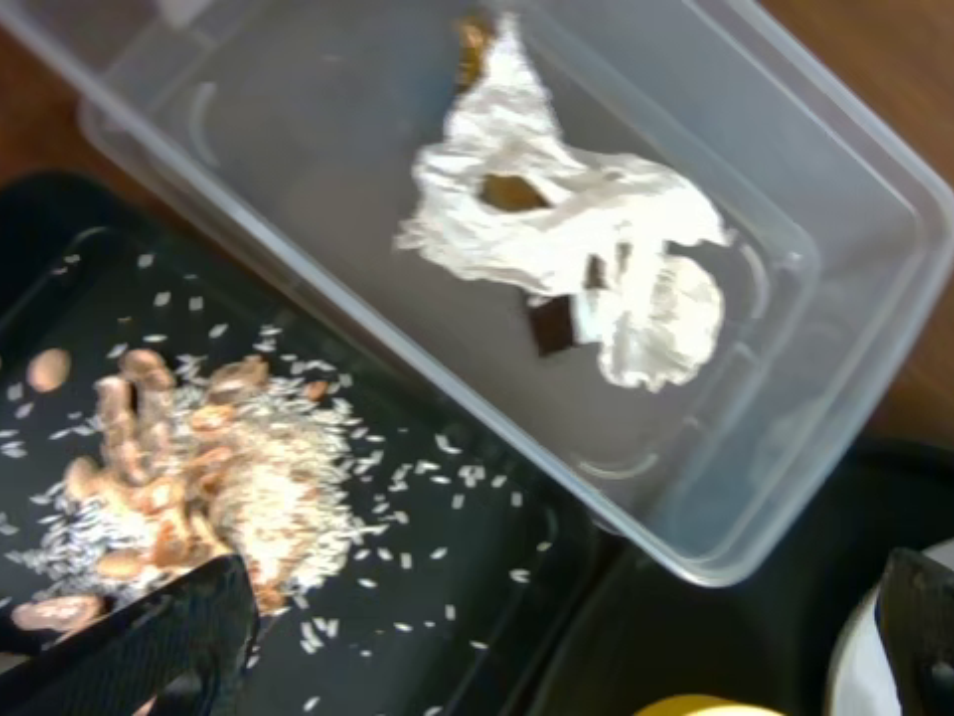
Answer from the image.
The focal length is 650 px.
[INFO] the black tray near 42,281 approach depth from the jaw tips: 18.7 centimeters
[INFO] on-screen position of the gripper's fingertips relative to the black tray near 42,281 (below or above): below
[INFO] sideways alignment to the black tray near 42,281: left 22.4 centimeters
